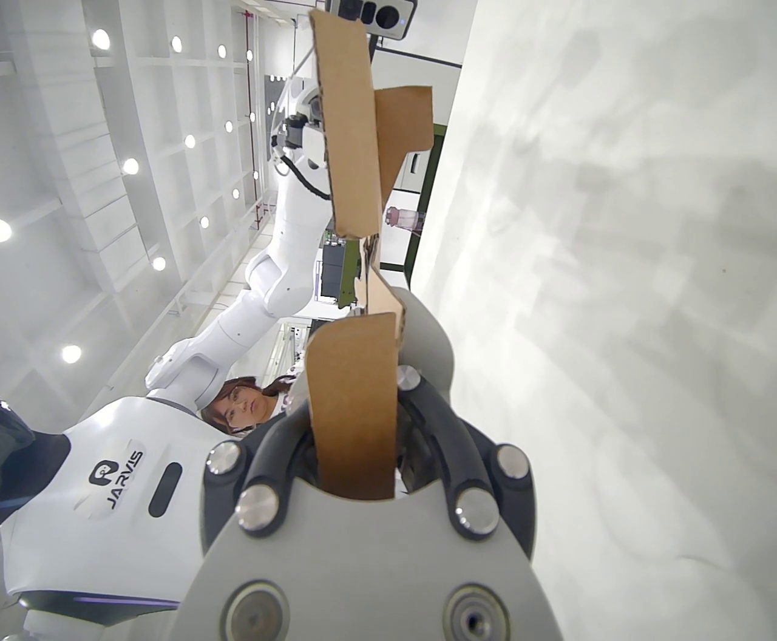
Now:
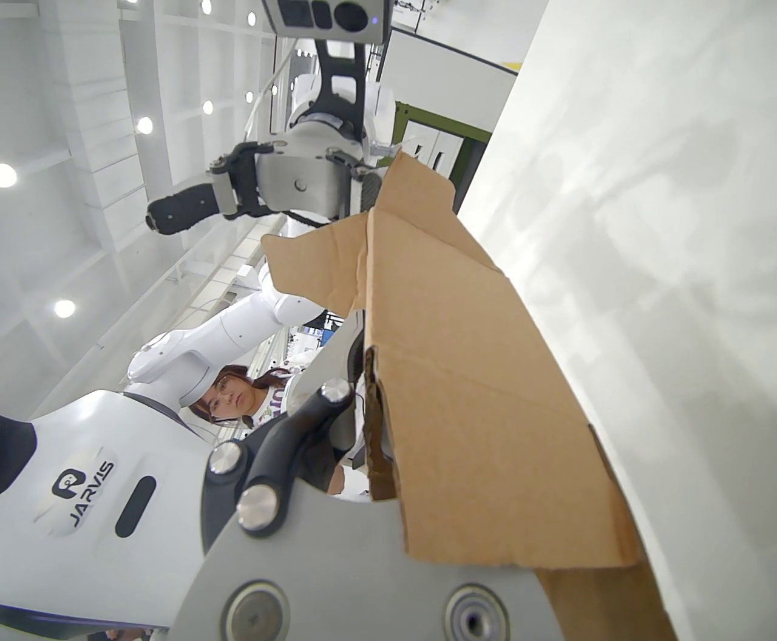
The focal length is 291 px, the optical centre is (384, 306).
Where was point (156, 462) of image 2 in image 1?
[180, 449]
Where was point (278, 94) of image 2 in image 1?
[257, 120]
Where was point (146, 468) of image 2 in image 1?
[172, 455]
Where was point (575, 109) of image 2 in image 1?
[505, 86]
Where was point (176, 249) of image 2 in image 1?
[174, 282]
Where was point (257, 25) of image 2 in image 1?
[228, 57]
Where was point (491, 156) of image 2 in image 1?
[448, 141]
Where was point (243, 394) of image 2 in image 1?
[256, 401]
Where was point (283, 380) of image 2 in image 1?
[290, 385]
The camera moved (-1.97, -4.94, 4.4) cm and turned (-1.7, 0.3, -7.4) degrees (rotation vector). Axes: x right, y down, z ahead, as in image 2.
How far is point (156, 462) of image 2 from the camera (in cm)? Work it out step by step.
Match in image 1: (180, 449)
Lens distortion: too large to triangulate
Estimated depth ≈ 35.4 cm
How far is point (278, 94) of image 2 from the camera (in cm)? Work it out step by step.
Match in image 1: (257, 120)
Lens distortion: too large to triangulate
Estimated depth ≈ 545.9 cm
